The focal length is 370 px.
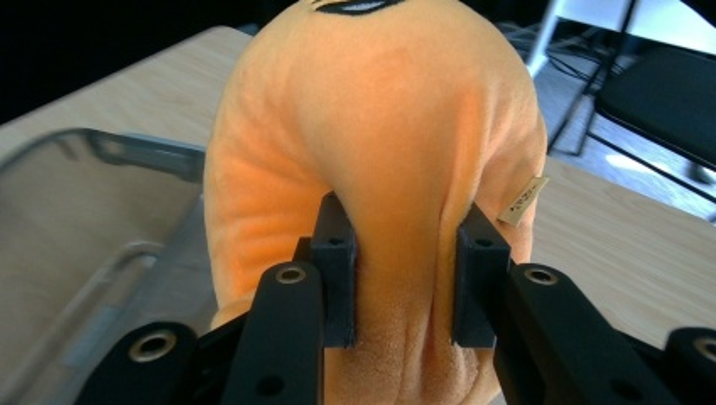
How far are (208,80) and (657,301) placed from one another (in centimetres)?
62.0

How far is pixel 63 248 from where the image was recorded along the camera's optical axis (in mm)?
366

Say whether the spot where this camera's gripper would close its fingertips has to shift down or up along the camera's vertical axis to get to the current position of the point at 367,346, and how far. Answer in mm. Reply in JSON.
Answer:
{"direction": "down", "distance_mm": 28}

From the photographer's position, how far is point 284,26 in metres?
0.091

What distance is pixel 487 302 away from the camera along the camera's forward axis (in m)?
0.080

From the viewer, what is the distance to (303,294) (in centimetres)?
6.6

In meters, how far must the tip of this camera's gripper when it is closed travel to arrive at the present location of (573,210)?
0.369

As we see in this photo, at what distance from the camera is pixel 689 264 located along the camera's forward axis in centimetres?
35.9

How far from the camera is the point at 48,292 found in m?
0.335

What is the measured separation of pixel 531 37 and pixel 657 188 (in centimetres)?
96.9

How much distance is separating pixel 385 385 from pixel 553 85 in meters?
1.847

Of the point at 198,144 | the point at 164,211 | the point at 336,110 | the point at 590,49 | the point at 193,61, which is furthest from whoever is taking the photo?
the point at 590,49

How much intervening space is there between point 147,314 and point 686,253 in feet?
1.706

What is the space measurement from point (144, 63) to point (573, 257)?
2.187 ft

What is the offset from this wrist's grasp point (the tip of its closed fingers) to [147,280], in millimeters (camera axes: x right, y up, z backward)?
(-206, -68, -231)

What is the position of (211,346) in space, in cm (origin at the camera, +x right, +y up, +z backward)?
(-2.5, -2.5, -6.4)

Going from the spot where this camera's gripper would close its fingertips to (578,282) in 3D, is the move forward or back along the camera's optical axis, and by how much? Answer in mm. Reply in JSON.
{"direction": "forward", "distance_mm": 233}

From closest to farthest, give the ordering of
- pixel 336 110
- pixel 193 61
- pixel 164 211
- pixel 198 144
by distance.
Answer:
1. pixel 336 110
2. pixel 164 211
3. pixel 198 144
4. pixel 193 61

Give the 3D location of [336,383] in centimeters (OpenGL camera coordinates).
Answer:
(-0.5, -4.4, -8.8)

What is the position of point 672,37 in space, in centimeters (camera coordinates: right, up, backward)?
(114.8, 59.8, -132.8)

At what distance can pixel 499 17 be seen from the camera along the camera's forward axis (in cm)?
185.8

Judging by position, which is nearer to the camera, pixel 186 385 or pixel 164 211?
pixel 186 385

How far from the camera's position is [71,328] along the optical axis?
0.314 m

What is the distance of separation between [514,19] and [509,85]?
208.5 centimetres

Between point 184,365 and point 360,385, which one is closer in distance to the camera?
point 184,365

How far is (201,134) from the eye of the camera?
18.92 inches
